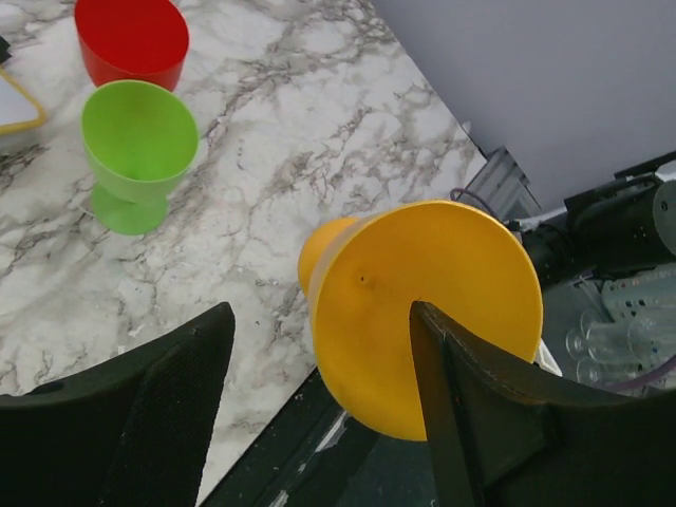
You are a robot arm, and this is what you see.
Q1. Let me know whether the surface at (10,213) is farther from the camera than 56 cm. Answer yes or no.
A1. no

Q2. Next: the surface at (599,230) or the surface at (660,54), which is closer to the camera?
A2. the surface at (599,230)

Q3. Estimate the camera's range to the surface at (574,311).
A3. about 78.8 cm

Q4. Need the farther of the surface at (149,223) and the surface at (527,342) from the camera.
A4. the surface at (149,223)

Q5. Compute the depth of the surface at (405,387) in camera coordinates.
A5. about 17.1 cm

Q6. Find the distance between the surface at (574,311) and the surface at (527,342).
A6. about 74.4 cm

